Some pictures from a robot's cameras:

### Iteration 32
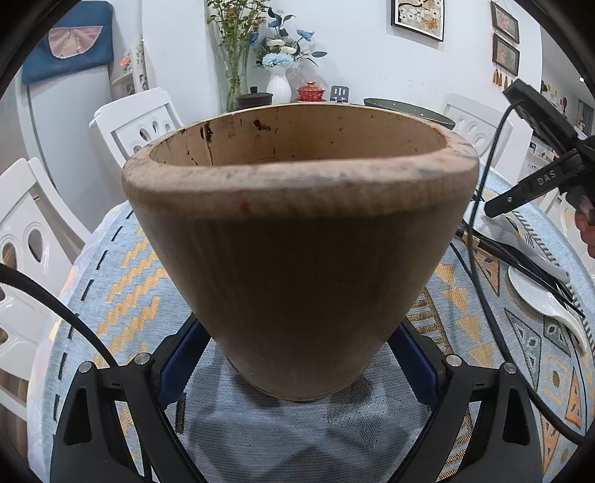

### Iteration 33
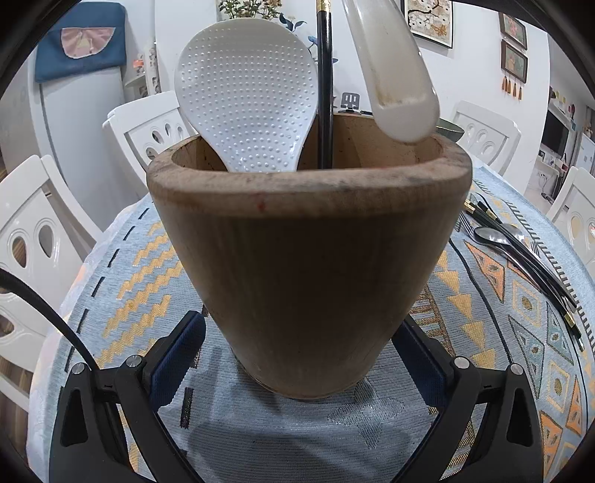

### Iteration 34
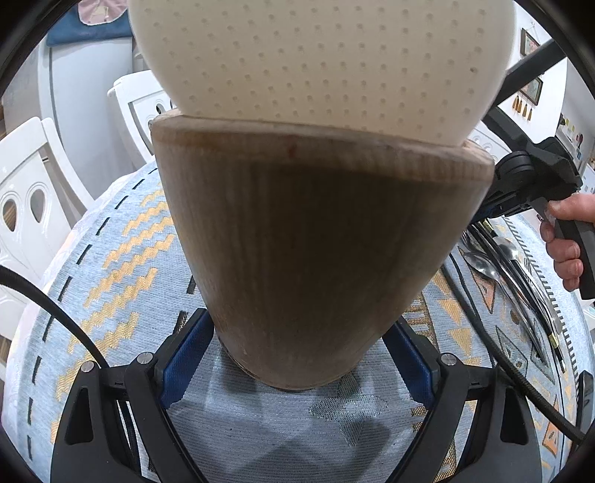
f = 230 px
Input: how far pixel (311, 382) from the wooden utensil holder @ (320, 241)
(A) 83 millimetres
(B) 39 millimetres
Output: A
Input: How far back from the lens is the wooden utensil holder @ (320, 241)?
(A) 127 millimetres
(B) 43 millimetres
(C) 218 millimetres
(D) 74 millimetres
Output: B
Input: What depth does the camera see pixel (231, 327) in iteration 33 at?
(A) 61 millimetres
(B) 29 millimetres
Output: A
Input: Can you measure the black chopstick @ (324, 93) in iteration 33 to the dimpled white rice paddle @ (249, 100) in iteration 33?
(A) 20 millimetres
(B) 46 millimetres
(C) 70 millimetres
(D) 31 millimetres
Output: D
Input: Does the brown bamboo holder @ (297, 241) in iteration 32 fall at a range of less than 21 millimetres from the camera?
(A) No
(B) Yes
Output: A
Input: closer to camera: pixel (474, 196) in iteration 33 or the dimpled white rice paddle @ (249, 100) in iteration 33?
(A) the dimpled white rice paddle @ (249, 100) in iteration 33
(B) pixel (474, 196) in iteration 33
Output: A
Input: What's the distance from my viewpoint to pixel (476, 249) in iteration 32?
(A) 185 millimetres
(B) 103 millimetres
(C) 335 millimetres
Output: A
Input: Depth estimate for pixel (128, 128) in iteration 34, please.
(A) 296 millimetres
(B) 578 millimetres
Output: A
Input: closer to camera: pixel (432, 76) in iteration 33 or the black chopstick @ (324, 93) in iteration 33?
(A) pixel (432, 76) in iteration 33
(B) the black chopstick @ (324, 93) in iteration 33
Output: B
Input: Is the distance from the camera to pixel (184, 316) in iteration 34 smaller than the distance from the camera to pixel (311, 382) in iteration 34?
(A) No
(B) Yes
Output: A
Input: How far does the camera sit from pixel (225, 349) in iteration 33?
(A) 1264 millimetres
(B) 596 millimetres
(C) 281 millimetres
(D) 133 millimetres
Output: D
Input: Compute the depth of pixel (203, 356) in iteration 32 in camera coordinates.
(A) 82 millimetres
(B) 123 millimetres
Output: B
